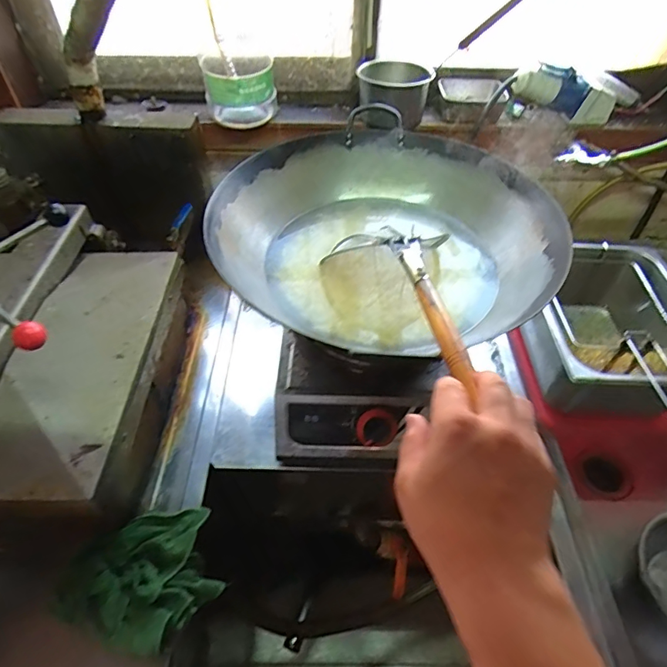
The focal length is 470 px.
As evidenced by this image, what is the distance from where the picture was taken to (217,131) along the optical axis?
101.0 cm

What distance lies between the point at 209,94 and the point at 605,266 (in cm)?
88.2

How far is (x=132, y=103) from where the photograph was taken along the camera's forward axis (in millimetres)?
1032

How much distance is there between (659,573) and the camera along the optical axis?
88.7 cm

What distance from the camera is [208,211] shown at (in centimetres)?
66.2

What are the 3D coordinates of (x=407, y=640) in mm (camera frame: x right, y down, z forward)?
(201, 837, 1274)

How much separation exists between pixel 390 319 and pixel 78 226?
1.876 feet

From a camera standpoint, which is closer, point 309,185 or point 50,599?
point 50,599

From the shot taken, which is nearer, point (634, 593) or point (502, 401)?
point (502, 401)

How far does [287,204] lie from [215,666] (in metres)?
1.199

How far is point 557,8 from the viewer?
3.323 ft

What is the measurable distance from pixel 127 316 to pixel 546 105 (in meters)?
0.968

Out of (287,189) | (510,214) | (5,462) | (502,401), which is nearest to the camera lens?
(502,401)

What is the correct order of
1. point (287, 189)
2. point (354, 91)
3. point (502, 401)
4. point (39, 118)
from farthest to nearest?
point (354, 91) > point (39, 118) > point (287, 189) > point (502, 401)

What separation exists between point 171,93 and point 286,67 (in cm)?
26.2

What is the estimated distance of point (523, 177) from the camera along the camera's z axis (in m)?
0.688

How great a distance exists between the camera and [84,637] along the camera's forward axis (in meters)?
0.575

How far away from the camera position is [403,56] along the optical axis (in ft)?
3.479

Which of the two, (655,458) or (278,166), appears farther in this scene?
(655,458)

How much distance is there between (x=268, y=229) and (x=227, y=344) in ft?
0.925

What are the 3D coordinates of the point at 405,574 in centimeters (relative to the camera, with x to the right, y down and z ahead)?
(14.2, 47.5, 92.1)

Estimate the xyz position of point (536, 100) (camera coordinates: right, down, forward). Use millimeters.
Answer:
(443, -507, 1017)

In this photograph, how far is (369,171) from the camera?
85.2cm
